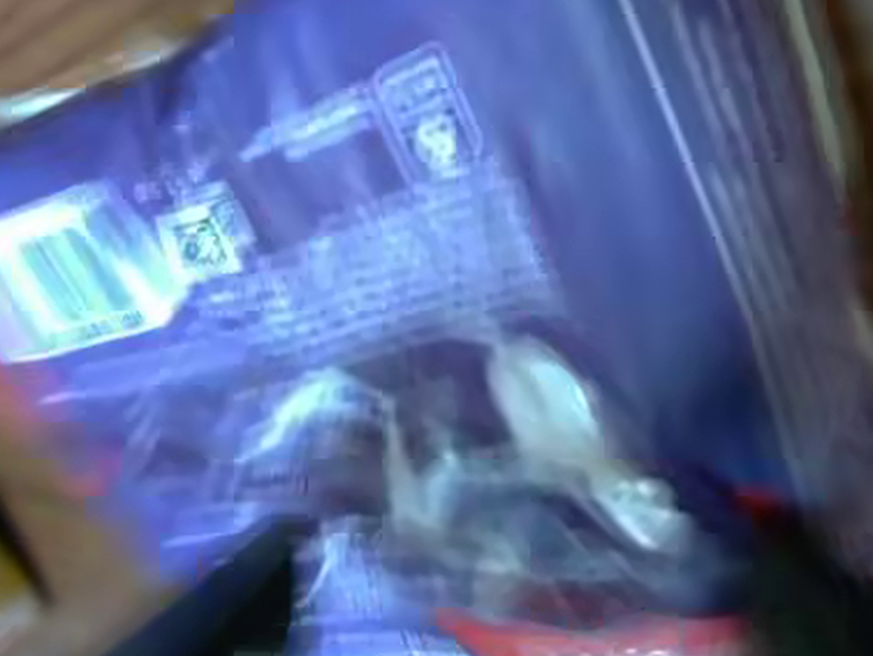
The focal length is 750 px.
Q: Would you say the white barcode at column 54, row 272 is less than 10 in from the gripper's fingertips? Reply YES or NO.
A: YES
